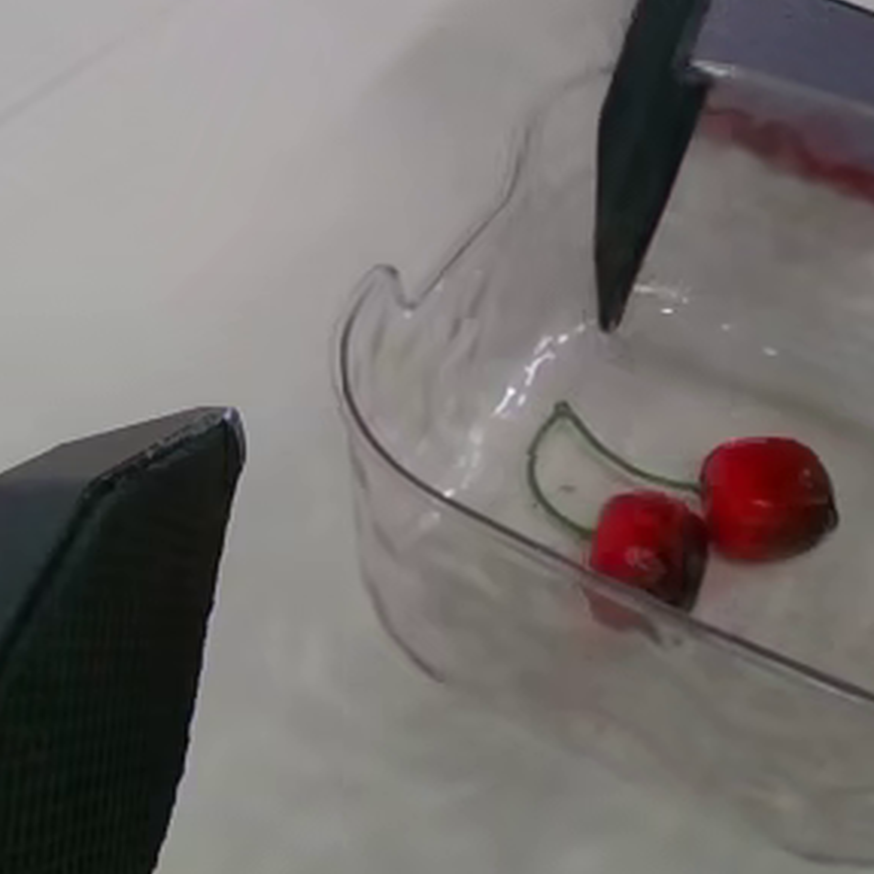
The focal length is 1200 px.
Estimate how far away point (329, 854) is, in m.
0.22
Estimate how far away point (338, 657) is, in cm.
24.5
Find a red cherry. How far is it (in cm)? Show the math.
Pixel: (763, 487)
Endpoints: (706, 508), (832, 490)
Size in pixels = sqrt((832 - 706)^2 + (508 - 490)^2) = 127 px
True size ≈ 2.9 cm
Depth = focal length * true size / size in pixels = 1200 * 2.9 / 127 = 27.4 cm
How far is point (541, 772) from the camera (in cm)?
23.2
